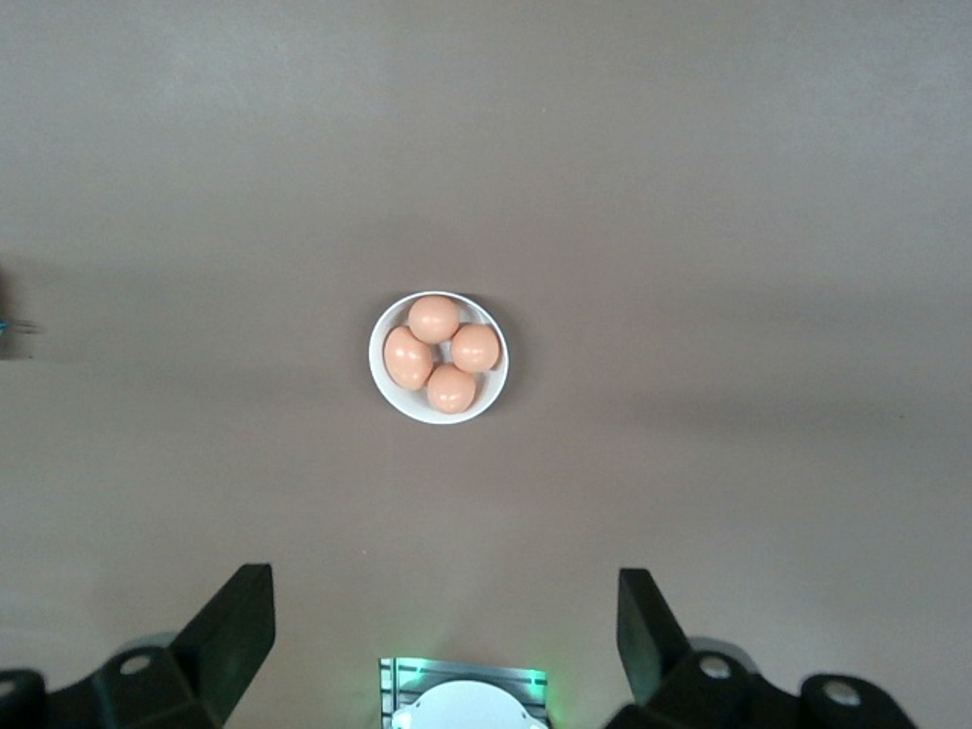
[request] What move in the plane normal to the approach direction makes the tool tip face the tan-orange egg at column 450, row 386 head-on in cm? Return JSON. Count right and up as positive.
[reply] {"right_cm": -1.9, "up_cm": 0.4}
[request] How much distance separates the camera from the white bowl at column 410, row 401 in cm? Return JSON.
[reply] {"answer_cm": 52.6}
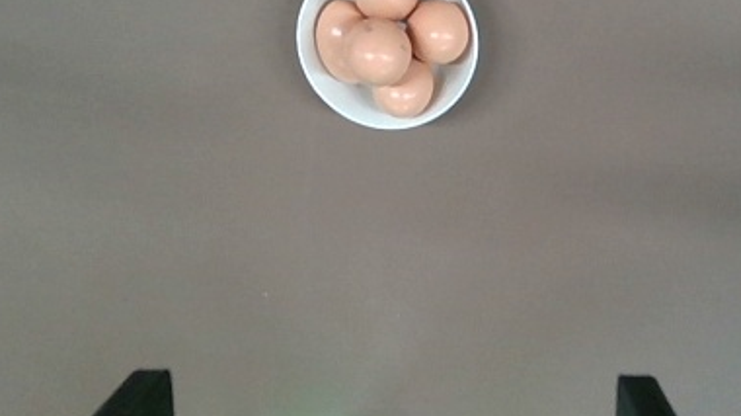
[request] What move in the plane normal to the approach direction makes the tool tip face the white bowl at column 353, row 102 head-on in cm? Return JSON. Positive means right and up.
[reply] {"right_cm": -5.3, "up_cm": 2.8}
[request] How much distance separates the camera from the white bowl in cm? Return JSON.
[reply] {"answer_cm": 52.1}
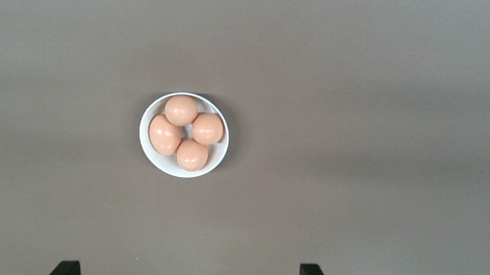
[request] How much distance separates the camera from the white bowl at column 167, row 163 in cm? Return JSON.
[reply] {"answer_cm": 52.0}
